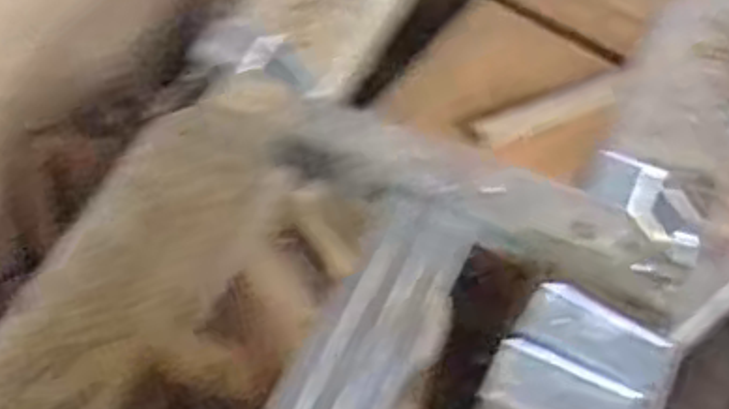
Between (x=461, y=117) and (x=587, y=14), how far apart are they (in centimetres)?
26.3

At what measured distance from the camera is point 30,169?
5.391ft

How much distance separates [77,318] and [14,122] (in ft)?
3.20

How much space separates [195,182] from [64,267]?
0.11 metres

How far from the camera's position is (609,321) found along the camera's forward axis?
25.94 inches

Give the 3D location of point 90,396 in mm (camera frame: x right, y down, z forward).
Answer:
(-171, 120, 685)

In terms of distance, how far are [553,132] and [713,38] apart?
535 mm

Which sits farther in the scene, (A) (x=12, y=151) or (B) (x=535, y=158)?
(A) (x=12, y=151)

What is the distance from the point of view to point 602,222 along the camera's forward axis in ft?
2.35

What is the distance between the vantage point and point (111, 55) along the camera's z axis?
1.67 metres

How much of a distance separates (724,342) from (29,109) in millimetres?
1019

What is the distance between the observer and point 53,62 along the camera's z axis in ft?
5.30

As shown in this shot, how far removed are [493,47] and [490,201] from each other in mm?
749

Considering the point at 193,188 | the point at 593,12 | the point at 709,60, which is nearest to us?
the point at 193,188

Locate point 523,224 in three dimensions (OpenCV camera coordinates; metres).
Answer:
(0.108, 0.013, 0.744)

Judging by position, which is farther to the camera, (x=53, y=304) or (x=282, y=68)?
(x=282, y=68)

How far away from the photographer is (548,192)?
0.74 metres

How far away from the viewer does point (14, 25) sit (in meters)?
1.56

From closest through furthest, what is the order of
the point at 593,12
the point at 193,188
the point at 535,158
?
1. the point at 193,188
2. the point at 535,158
3. the point at 593,12

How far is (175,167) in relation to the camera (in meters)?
0.77

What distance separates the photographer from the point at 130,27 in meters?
1.67

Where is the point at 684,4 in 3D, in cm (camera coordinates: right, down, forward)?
(26.7, -16.6, 91.5)

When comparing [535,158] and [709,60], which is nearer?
[709,60]
